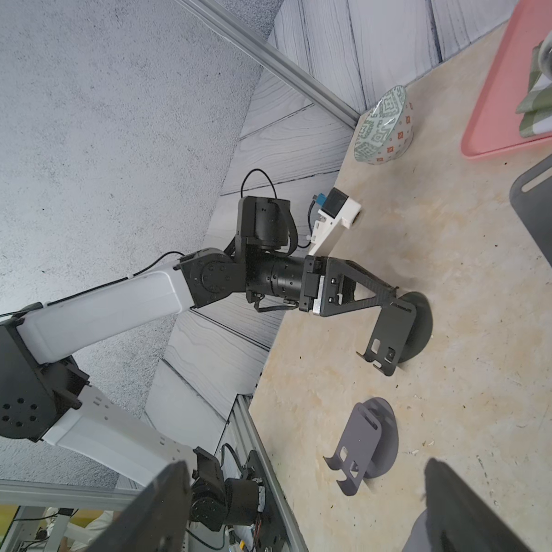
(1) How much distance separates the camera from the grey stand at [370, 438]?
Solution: 344mm
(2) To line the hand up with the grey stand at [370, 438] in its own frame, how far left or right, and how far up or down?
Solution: right: 68mm, down: 200mm
